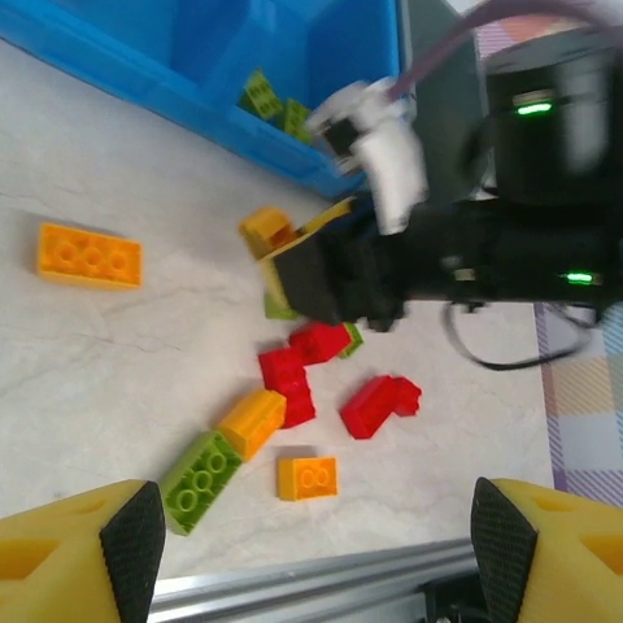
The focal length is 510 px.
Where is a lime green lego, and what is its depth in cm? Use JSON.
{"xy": [204, 470], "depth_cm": 34.3}
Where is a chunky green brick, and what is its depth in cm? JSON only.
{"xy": [344, 353], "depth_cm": 47.3}
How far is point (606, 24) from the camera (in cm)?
20.8
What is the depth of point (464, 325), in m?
0.663
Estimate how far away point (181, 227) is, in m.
0.395
